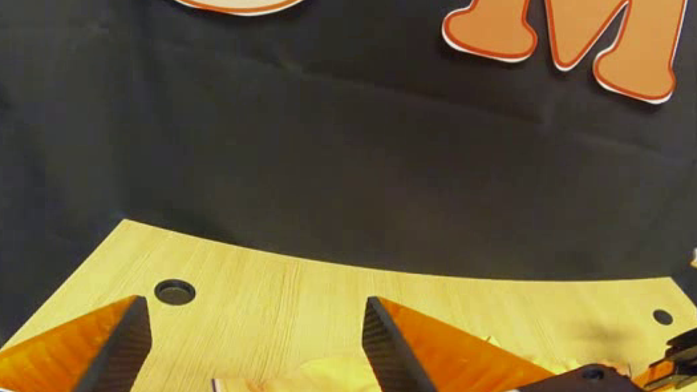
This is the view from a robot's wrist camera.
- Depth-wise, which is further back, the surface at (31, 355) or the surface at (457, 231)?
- the surface at (457, 231)
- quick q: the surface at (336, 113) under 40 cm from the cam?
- no
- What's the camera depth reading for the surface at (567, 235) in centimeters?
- 65.5 cm
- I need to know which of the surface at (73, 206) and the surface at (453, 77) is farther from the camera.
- the surface at (73, 206)
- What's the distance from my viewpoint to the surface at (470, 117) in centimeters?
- 54.0 cm
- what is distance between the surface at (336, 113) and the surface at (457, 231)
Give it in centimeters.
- 29.0 cm
